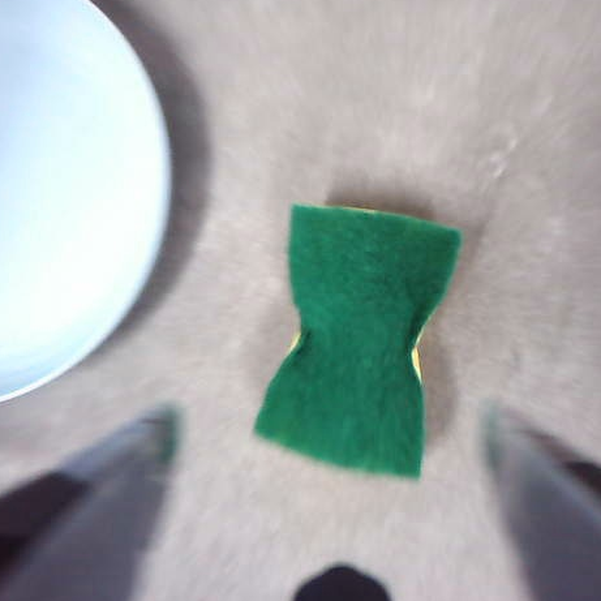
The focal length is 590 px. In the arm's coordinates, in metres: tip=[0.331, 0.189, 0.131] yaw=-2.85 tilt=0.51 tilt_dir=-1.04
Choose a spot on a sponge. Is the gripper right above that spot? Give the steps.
Sponge: pixel (356, 338)
Going straight down, the gripper lands at: (361, 399)
Error right in the picture ≈ -0.003 m
Error up in the picture ≈ 0.023 m
Picture right, in the arm's axes = (cos(yaw), sin(yaw)) = (cos(-2.85), sin(-2.85)) = (-0.958, -0.287)
Picture up, in the arm's axes = (-sin(yaw), cos(yaw)) = (0.287, -0.958)
Move = error right * picture right + error up * picture up = -0.003 * (-0.958, -0.287) + 0.023 * (0.287, -0.958) = (0.009, -0.021) m
New position = tip + move = (0.331, 0.189) + (0.009, -0.021) = (0.340, 0.168) m
Distance to move = sqrt(0.009^2 + (-0.021)^2) = 0.023 m
Lined up (within 0.02 m)? 0.023 >= 0.02, so no
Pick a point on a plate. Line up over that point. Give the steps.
Plate: pixel (16, 188)
Going straight down, the gripper lands at: (361, 399)
Error right in the picture ≈ -0.168 m
Error up in the picture ≈ 0.095 m
Picture right, in the arm's axes = (cos(yaw), sin(yaw)) = (cos(-2.85), sin(-2.85)) = (-0.958, -0.287)
Picture up, in the arm's axes = (-sin(yaw), cos(yaw)) = (0.287, -0.958)
Move = error right * picture right + error up * picture up = -0.168 * (-0.958, -0.287) + 0.095 * (0.287, -0.958) = (0.188, -0.043) m
New position = tip + move = (0.331, 0.189) + (0.188, -0.043) = (0.519, 0.146) m
Distance to move = sqrt(0.188^2 + (-0.043)^2) = 0.193 m
Already lined up (within 0.02 m)? 0.193 >= 0.02, so no
